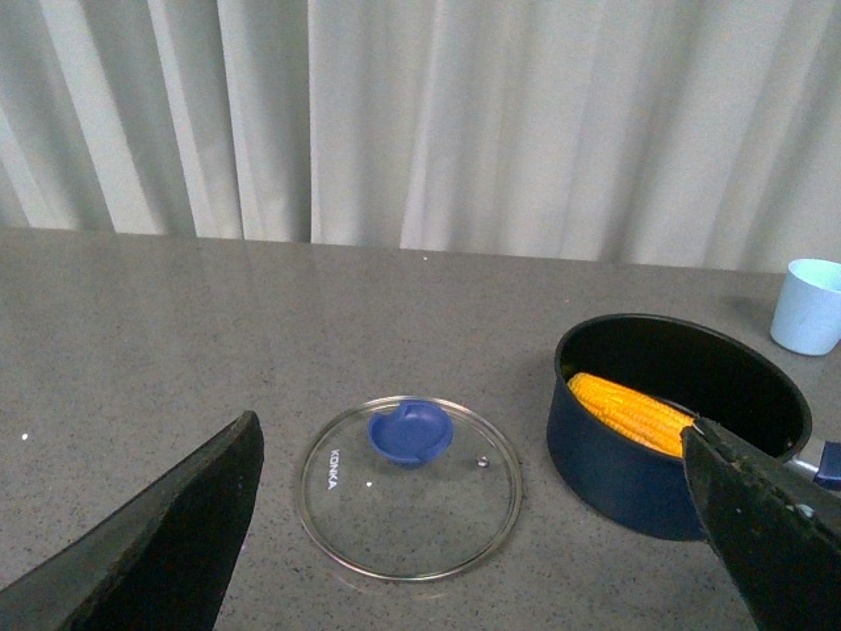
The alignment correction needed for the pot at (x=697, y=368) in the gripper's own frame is 23 centimetres to the right and 18 centimetres down.
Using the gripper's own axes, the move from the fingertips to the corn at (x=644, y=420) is 15 centimetres to the right, 17 centimetres down and 21 centimetres forward.
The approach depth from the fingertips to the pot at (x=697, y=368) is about 28 centimetres.
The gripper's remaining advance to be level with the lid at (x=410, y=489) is 20 centimetres.
